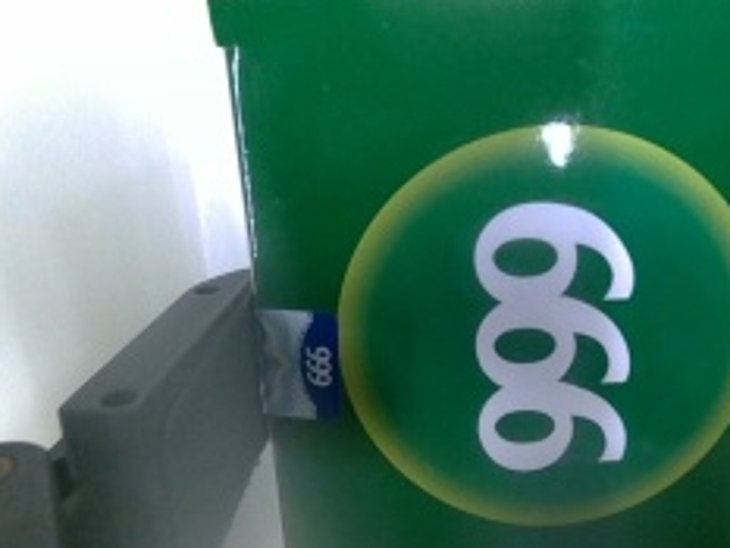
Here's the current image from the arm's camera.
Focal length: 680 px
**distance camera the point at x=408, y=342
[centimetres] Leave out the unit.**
8.5

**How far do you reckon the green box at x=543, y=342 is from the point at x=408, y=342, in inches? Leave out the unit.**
0.7

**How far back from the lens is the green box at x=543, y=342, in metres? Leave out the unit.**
0.081

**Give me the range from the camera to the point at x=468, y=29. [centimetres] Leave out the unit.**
7.3

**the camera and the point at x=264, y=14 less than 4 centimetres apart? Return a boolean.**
False

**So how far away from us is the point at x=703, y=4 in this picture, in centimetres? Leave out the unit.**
6.8

